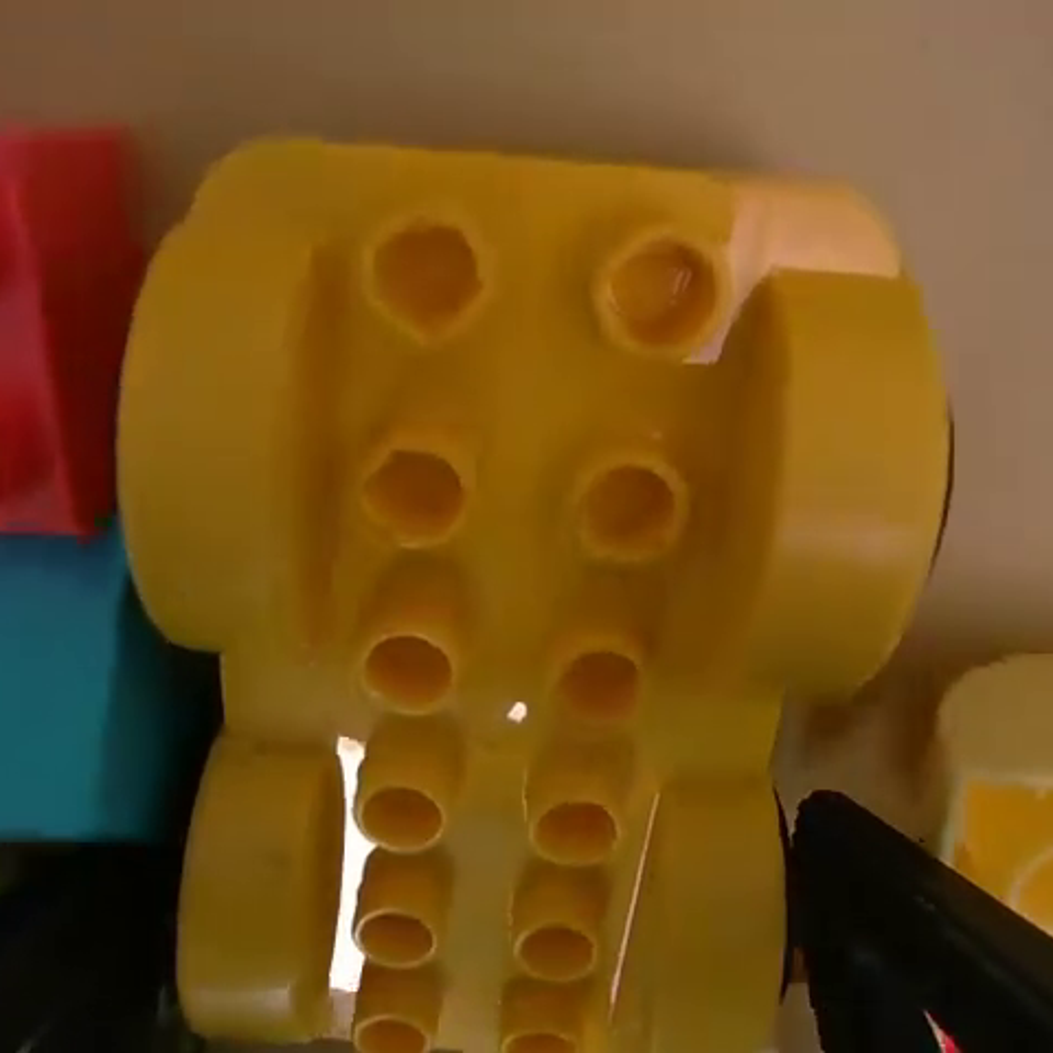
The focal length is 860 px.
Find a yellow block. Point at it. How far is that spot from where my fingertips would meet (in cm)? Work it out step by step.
Where the fingertips would meet: pixel (486, 845), depth ~ 9.5 cm
Yellow block: pixel (523, 461), depth ~ 6.6 cm
Forward = object depth - fingertip depth = 6.6 - 9.5 = -2.9 cm
Right of the fingertips ~ 0.3 cm
Down from the fingertips ~ -4.0 cm
Total distance = sqrt(forward**2 + right**2 + down**2) = sqrt((-2.9)**2 + 0.3**2 + (-4.0)**2) = 4.9 cm
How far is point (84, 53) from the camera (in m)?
0.075
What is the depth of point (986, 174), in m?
0.076
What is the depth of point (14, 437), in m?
0.067
